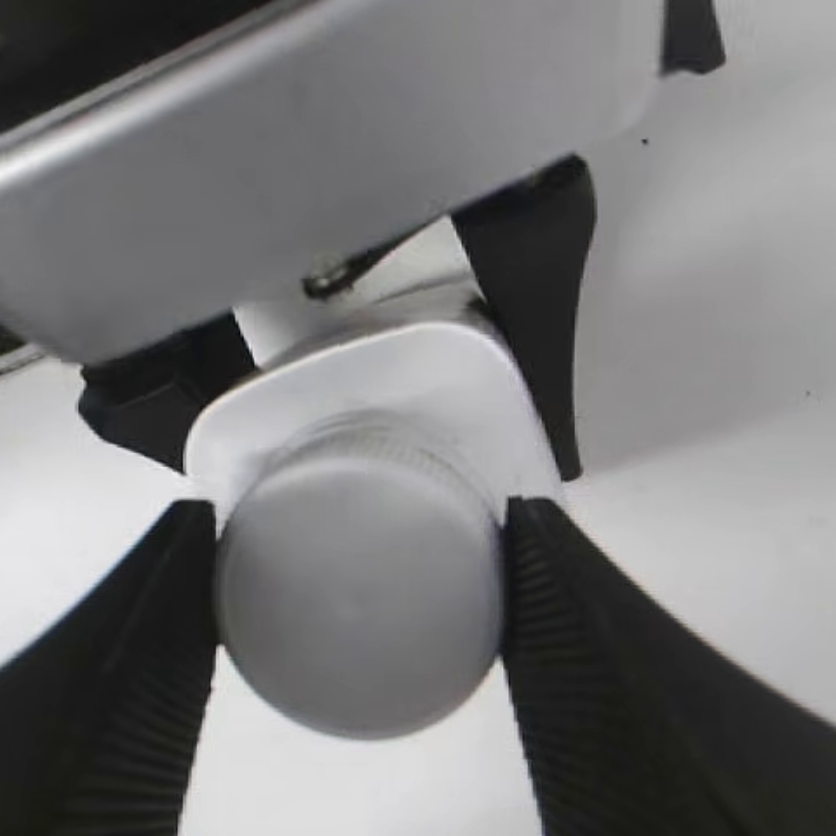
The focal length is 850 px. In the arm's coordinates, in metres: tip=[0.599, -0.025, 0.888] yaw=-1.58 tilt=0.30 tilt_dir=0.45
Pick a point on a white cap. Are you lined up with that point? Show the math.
White cap: at (359, 601)
Going straight down, the gripper lands at: (363, 565)
Gap right in the image ≈ 0.002 m
Gap up in the image ≈ 0.004 m
Image right, in the arm's axes = (cos(yaw), sin(yaw)) = (cos(-1.58), sin(-1.58)) = (-0.009, -1.000)
Image up, in the arm's axes = (-sin(yaw), cos(yaw)) = (1.000, -0.009)
Move = gap right * image right + gap up * image up = 0.002 * (-0.009, -1.000) + 0.004 * (1.000, -0.009) = (0.004, -0.002) m
Goal = tip + move = (0.599, -0.025) + (0.004, -0.002) = (0.603, -0.027) m
Distance to move = sqrt(0.004^2 + (-0.002)^2) = 0.004 m
Lined up (within 0.02 m)? 0.004 < 0.02, so yes
